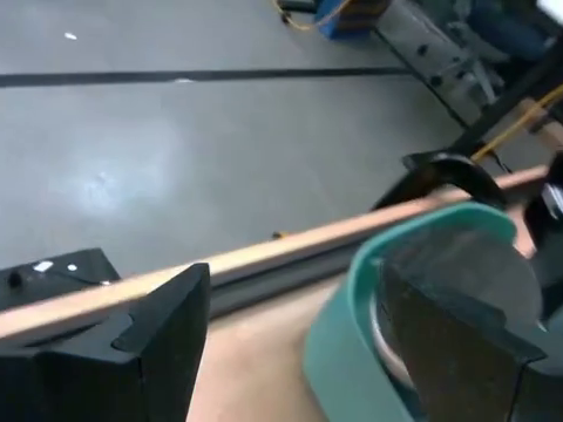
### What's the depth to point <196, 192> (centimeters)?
The camera is 131.4 centimeters from point <196, 192>.

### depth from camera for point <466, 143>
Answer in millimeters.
I'd estimate 2035 millimeters.

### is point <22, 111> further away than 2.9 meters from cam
No.

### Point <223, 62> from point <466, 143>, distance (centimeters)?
Estimated: 130.8 centimeters.

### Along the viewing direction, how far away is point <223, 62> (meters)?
1.847 meters or so.

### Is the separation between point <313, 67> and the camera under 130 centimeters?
No.

